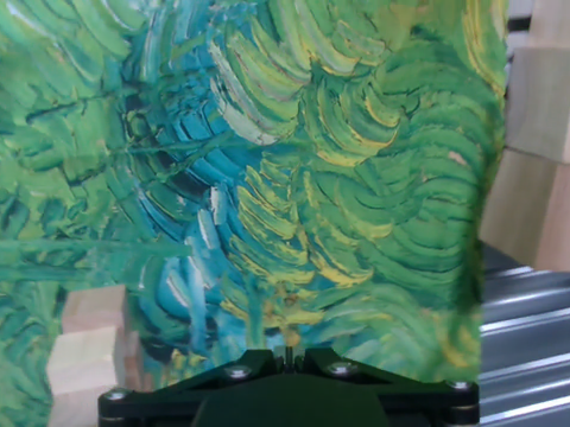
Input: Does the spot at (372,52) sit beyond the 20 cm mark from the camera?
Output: Yes.
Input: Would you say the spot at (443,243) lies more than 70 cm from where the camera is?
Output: No.
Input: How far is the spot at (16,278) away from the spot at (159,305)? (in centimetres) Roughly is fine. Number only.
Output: 8
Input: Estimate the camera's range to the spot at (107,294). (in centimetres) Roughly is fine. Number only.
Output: 30
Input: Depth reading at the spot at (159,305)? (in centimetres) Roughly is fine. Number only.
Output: 32
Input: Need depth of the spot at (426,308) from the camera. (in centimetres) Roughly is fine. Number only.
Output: 36
